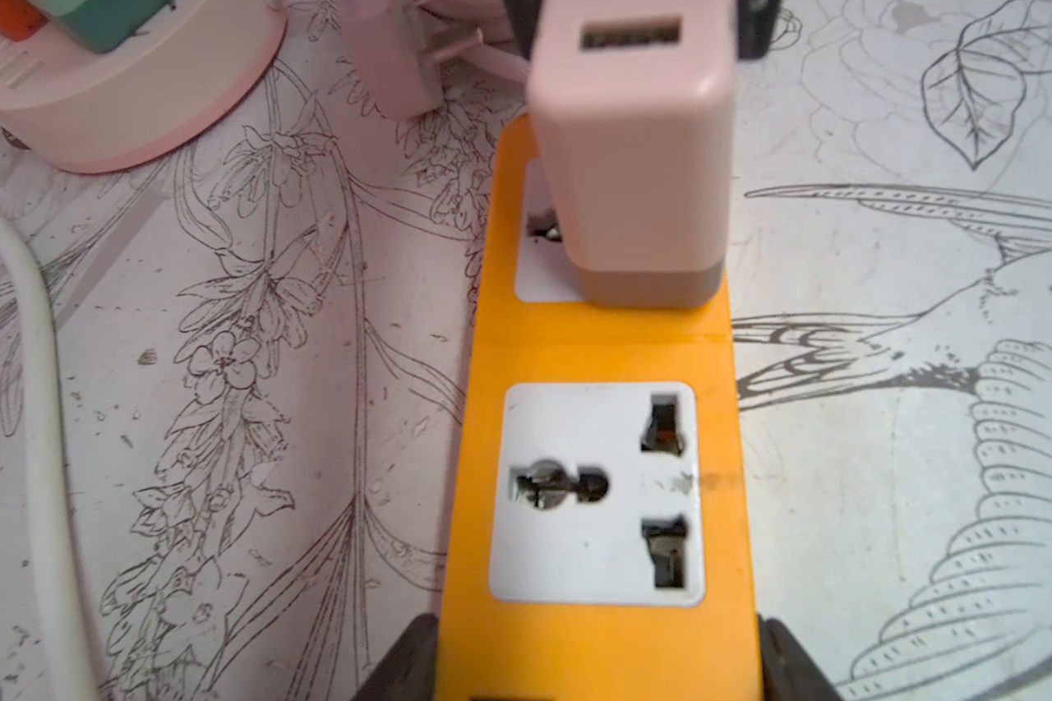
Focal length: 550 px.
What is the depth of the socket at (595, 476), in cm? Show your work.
Physical size ≈ 4.7 cm
Endpoints: (456, 476), (744, 476)
Size in the image = 744 − 456 = 288 px
Depth = focal length × physical size / size in the image = 550 × 4.7 / 288 = 9.0 cm
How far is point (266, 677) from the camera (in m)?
0.117
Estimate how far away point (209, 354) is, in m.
0.155
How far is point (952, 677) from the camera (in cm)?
9.9
